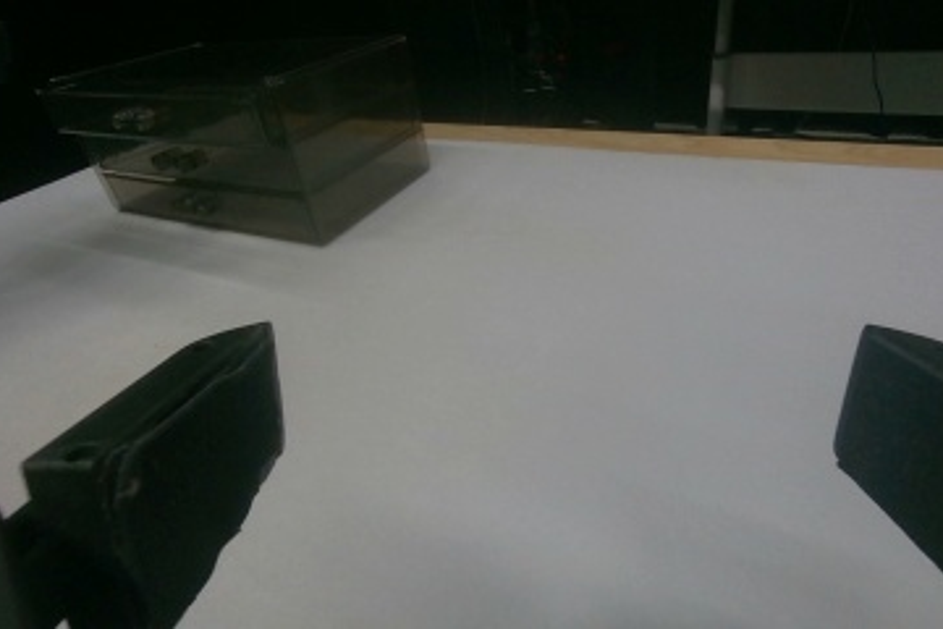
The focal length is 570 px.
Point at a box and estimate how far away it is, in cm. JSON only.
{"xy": [247, 137], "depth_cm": 34.6}
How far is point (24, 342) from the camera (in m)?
0.33
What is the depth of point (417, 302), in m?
0.31
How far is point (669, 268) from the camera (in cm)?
30.4
